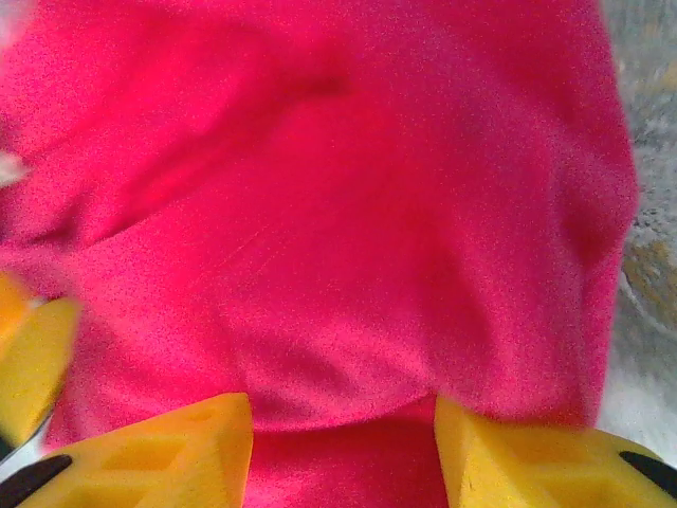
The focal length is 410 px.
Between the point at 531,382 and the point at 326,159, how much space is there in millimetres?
72

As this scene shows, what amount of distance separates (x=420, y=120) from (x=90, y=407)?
182mm

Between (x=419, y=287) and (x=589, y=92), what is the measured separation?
5.4 centimetres

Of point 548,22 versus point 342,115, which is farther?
point 342,115

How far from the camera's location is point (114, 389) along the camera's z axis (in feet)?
0.556

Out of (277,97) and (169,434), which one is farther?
(277,97)

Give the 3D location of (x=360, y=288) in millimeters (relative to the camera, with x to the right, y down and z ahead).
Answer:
(5, 9, 105)

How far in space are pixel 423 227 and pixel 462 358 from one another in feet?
0.101

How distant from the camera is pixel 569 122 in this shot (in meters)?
0.086

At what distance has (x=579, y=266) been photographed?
85 mm

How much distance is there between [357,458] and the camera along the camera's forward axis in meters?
0.111

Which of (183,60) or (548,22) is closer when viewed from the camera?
(548,22)

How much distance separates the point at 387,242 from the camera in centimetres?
10.3

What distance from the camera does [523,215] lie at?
8.4 centimetres

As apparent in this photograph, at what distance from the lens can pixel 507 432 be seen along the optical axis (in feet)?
0.233

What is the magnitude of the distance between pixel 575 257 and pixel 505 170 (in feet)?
0.076

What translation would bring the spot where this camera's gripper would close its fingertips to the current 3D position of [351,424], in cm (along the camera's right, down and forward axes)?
(0.2, 1.1, 1.9)

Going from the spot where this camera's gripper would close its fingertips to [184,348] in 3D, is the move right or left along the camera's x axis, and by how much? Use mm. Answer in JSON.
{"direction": "left", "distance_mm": 54}

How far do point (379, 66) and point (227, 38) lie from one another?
5.0cm

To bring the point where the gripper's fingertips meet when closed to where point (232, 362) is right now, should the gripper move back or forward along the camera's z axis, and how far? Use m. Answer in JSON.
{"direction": "forward", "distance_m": 0.035}

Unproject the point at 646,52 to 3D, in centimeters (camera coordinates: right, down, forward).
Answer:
(6.1, -4.0, 8.2)

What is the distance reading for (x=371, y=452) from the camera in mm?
110

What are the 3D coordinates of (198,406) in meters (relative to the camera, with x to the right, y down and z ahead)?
(-0.029, 0.031, 0.083)

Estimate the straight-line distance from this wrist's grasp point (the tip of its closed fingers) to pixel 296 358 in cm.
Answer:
2.6

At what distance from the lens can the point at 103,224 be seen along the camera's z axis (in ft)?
0.512

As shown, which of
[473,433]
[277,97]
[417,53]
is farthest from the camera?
[277,97]

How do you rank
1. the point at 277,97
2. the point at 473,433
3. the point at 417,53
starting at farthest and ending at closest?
1. the point at 277,97
2. the point at 417,53
3. the point at 473,433
